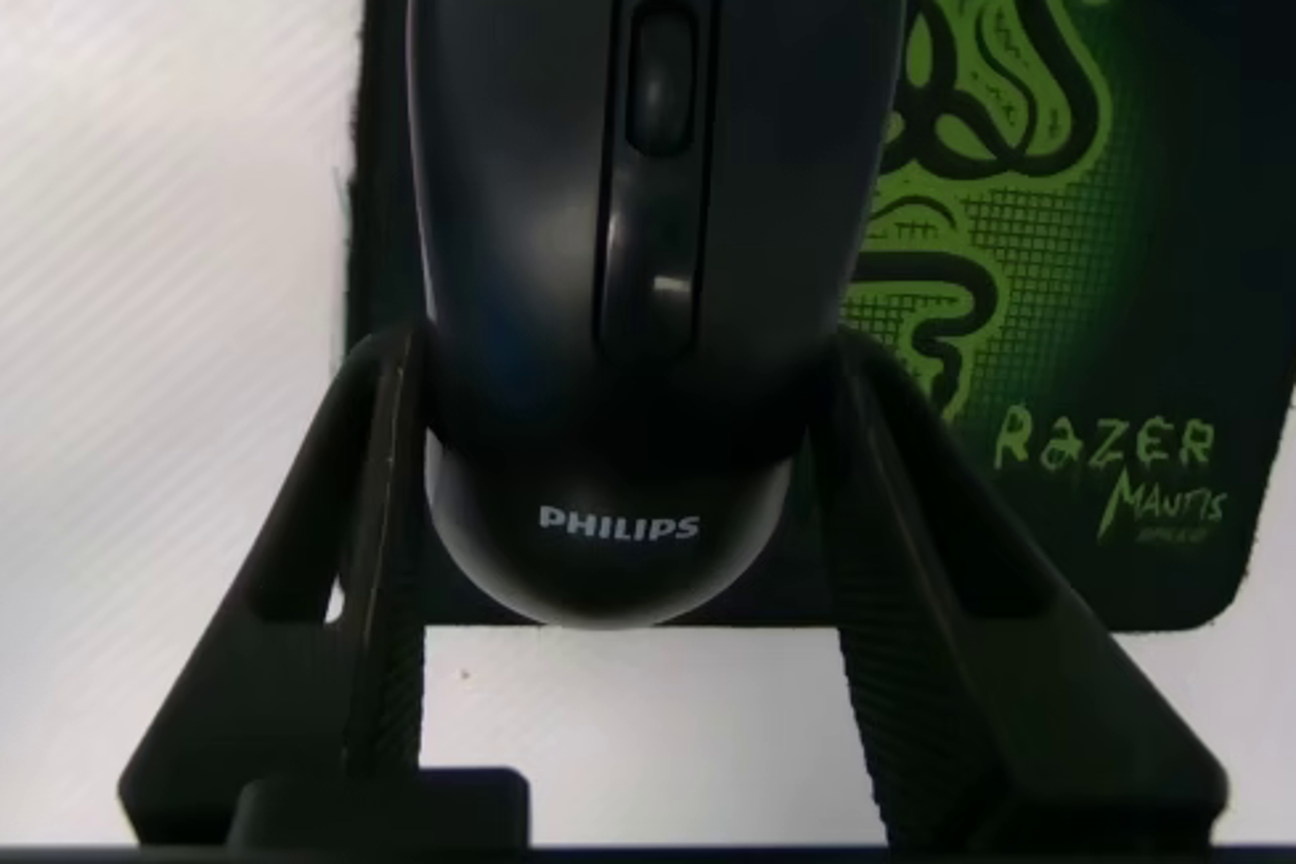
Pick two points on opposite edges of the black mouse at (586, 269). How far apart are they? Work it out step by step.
Physical span ≈ 5.1 cm
Opposite edges: (425, 269), (849, 269)
Span in the image = 849 - 425 = 424 px
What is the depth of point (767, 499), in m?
0.12
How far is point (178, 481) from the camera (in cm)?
21.5
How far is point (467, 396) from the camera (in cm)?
10.7
